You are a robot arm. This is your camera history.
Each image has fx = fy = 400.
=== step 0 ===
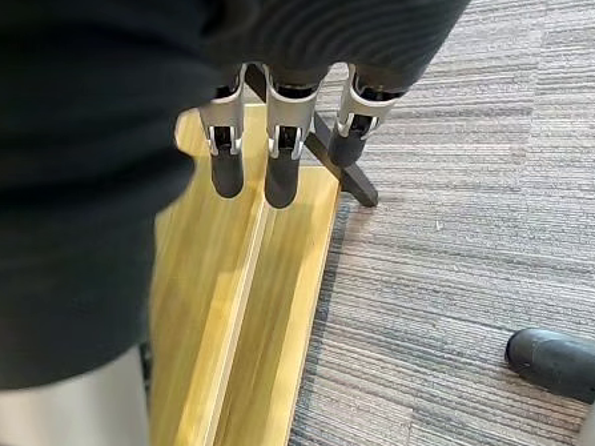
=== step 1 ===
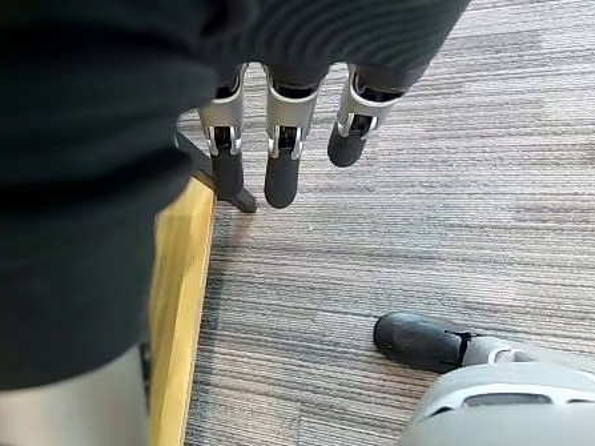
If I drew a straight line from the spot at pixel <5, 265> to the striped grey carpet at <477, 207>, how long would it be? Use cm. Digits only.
58.3

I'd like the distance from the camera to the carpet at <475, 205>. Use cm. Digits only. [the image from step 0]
56.9

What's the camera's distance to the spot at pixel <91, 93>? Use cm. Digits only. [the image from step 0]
4.1

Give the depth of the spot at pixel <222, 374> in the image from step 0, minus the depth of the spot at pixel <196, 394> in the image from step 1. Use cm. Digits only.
-22.3

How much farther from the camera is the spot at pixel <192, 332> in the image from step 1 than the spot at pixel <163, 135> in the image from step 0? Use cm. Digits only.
46.3

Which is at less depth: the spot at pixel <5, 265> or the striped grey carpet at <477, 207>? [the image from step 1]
spot at pixel <5, 265>

